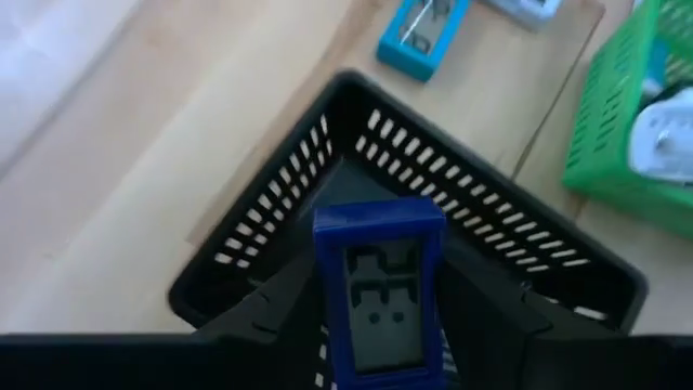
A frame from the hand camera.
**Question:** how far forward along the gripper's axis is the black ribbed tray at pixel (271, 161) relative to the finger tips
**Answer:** Around 3.2 centimeters forward.

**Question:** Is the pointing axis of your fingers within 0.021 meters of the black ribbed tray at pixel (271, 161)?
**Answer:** No

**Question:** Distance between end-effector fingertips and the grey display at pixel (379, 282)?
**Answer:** Estimated at 1.5 centimeters.

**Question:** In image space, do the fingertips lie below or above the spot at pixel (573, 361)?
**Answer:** In the picture, the fingertips are above the spot at pixel (573, 361).

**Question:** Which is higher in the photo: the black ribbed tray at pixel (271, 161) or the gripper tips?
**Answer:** In the photo, the black ribbed tray at pixel (271, 161) appears higher than the gripper tips.

